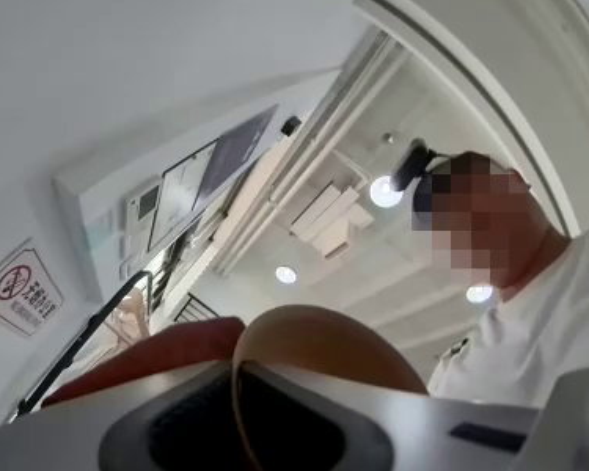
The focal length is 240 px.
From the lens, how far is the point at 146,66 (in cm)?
22.8

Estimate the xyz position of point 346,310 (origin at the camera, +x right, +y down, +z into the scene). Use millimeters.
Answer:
(1350, 1853, 5974)

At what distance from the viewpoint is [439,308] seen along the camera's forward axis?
511.3cm

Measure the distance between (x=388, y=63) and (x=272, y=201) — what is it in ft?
8.947

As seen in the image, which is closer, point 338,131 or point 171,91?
point 171,91

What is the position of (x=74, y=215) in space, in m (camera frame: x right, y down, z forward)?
(-0.284, -0.031, 0.225)

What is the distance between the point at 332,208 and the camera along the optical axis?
173.10 inches

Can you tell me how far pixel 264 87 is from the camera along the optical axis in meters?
0.700

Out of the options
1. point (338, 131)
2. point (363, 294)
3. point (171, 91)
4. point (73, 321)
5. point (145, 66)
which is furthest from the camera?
point (363, 294)

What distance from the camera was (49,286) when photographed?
0.875 feet

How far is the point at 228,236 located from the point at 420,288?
417.3 centimetres

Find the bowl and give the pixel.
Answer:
(327, 346)

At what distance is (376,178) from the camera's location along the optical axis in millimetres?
4165

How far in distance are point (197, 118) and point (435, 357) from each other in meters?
7.551

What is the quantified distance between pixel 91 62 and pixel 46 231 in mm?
236

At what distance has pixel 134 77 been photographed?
0.221 metres

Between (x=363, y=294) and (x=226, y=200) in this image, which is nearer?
(x=226, y=200)

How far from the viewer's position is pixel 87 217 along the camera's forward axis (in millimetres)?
234
